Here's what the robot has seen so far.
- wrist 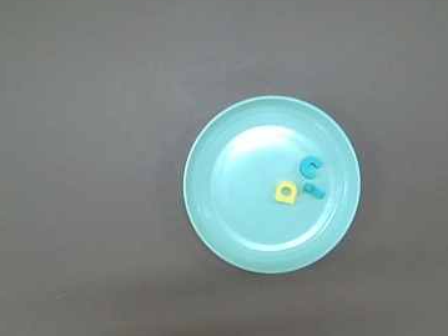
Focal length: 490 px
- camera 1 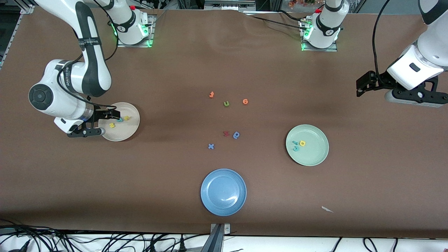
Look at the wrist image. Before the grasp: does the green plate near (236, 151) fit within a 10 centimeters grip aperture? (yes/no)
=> no
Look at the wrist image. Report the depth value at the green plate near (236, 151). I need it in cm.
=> 55 centimeters
